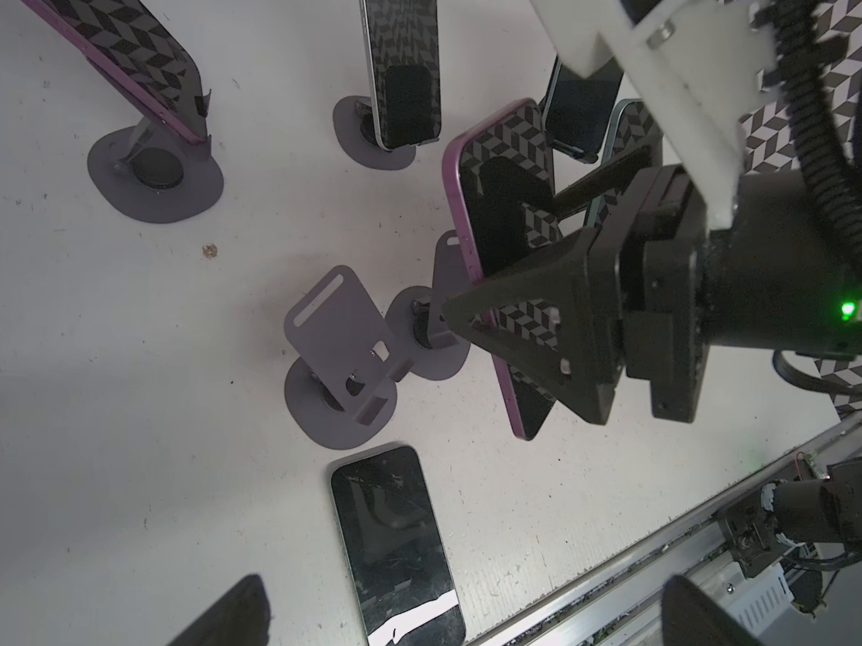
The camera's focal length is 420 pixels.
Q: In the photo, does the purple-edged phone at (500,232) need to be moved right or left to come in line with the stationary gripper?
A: Left.
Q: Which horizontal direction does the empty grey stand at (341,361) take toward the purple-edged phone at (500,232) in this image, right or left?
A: Right.
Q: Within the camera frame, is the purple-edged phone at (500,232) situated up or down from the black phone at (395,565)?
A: Up.
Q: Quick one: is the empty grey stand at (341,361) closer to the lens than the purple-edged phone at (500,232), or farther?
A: Farther.
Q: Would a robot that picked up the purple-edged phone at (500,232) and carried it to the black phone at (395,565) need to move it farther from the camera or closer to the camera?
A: Farther.
